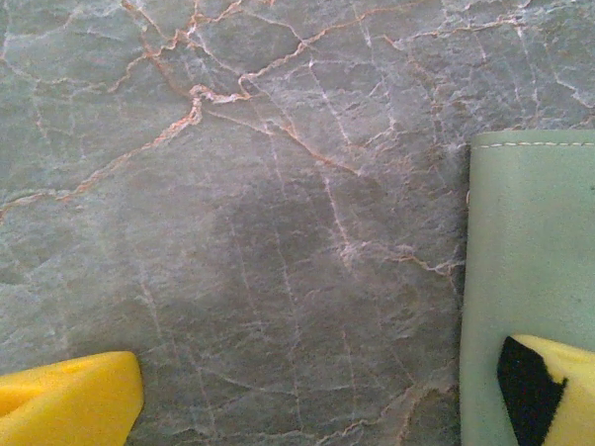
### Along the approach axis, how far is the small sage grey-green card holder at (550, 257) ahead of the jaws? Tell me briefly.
Around 0.8cm to go.

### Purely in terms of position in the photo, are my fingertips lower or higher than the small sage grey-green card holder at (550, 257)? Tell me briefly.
The fingertips are lower in the photo.

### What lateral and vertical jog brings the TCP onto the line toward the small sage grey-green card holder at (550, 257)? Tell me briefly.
5.4cm to the right and 2.4cm up in the gripper's frame.

